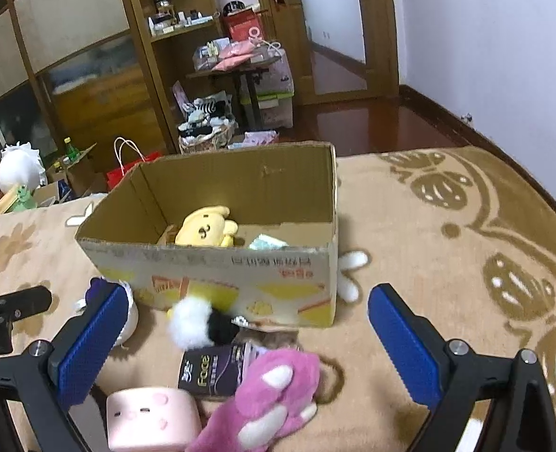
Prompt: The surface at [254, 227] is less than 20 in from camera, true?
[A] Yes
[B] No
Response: A

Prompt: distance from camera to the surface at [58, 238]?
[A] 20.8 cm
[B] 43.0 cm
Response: B

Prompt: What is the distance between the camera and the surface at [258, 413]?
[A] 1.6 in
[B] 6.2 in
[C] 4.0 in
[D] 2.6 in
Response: B

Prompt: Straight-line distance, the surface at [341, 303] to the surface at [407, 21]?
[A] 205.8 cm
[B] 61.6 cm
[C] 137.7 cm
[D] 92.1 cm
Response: A

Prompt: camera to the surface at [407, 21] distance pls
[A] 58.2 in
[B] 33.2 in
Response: A

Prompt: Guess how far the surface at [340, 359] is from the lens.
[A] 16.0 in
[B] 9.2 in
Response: B

